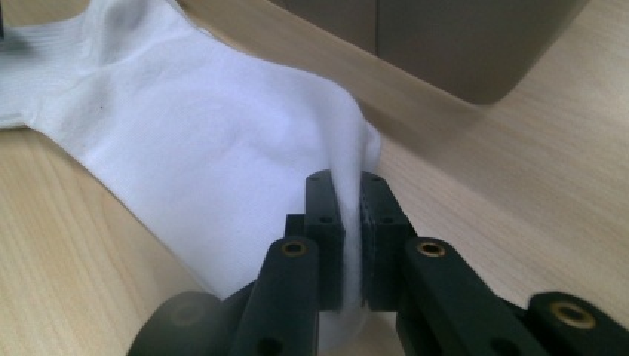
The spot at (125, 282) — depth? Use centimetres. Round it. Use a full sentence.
From the lens, the spot at (125, 282) is about 12 centimetres away.

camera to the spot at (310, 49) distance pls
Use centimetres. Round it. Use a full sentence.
Seen from the camera, the spot at (310, 49) lies at a depth of 16 centimetres.

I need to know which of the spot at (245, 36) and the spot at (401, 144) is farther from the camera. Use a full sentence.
Looking at the spot at (245, 36) and the spot at (401, 144), the one further back is the spot at (245, 36).

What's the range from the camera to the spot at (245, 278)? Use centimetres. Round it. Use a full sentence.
From the lens, the spot at (245, 278) is about 9 centimetres away.

